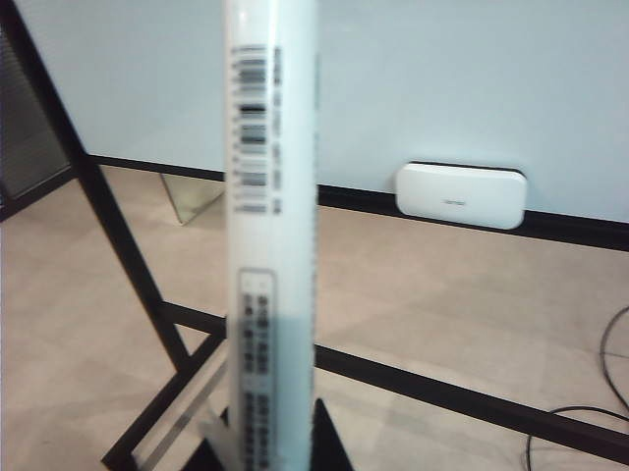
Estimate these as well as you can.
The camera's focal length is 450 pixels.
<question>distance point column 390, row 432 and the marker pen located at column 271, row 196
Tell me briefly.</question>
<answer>Just about 105.6 cm.</answer>
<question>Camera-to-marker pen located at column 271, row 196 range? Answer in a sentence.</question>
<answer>I'd estimate 6.6 cm.</answer>
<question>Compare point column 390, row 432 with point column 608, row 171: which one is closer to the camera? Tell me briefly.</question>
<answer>Point column 608, row 171, by the look of it.</answer>
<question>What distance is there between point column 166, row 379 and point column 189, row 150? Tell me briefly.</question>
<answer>~85.8 cm</answer>
